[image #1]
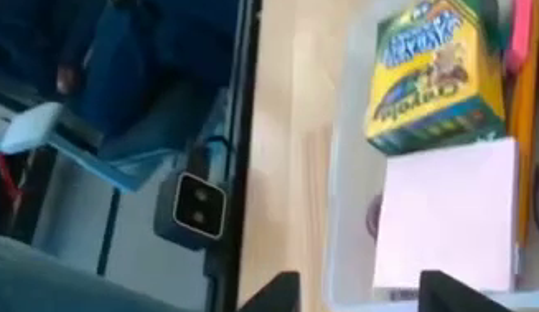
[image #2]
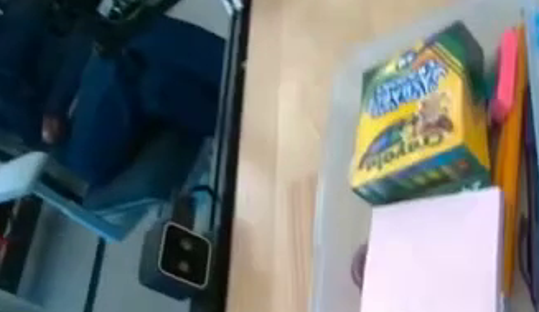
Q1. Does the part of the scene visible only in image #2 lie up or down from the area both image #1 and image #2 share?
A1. up

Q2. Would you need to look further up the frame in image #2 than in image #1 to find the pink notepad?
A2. no

